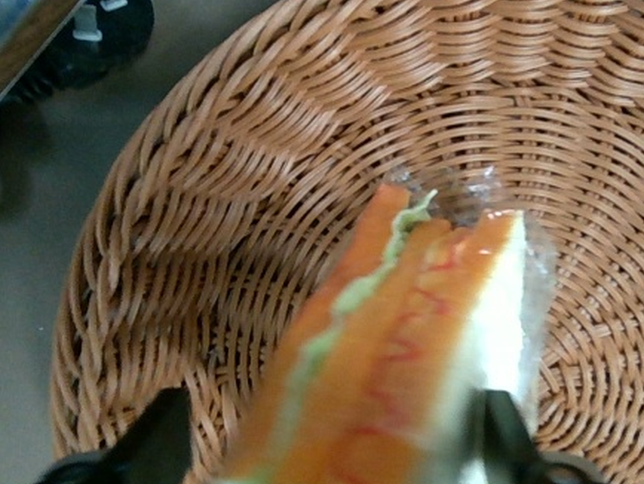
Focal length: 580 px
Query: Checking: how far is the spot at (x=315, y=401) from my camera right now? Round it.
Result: 5 in.
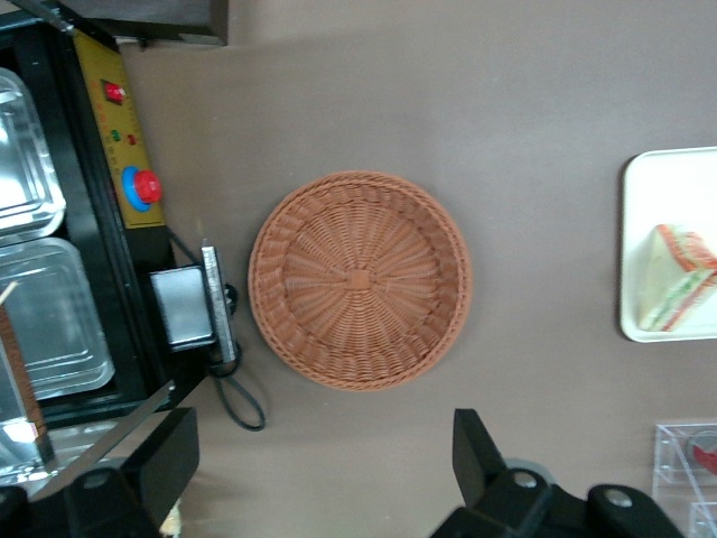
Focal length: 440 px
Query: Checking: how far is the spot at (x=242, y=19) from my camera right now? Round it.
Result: 23 in.
